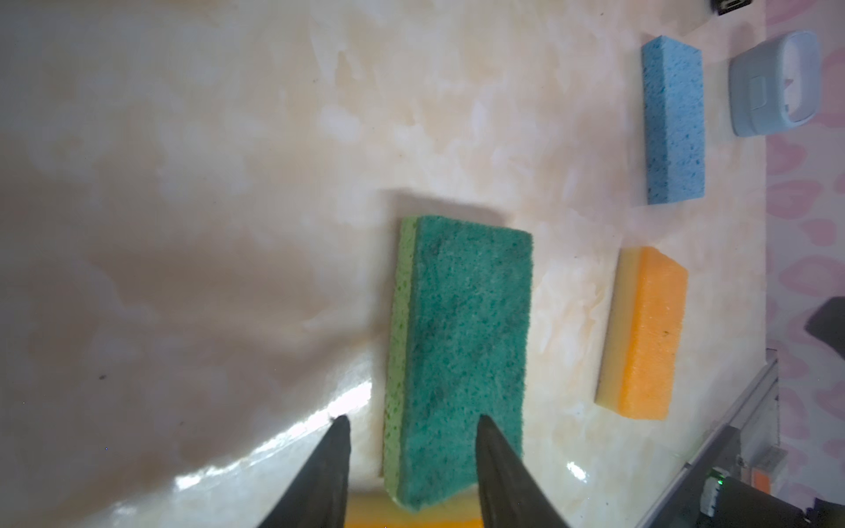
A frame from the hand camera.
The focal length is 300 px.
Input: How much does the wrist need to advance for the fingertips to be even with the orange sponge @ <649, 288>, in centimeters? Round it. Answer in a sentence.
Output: For the fingertips to be even with the orange sponge @ <649, 288>, the arm must advance 12 cm.
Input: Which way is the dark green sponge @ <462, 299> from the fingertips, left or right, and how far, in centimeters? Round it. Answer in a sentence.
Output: The left/right displacement of the dark green sponge @ <462, 299> relative to the tool tip is 2 cm right.
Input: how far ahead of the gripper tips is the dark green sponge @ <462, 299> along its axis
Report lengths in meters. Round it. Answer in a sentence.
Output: The fingertips would draw level with the dark green sponge @ <462, 299> after a forward move of 0.05 m.
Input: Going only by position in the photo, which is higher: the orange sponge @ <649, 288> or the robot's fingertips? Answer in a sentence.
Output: The orange sponge @ <649, 288> is higher in the photo.
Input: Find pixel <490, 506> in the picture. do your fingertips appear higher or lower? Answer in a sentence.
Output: In the picture, the fingertips appear higher than pixel <490, 506>.
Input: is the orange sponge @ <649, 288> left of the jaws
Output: No
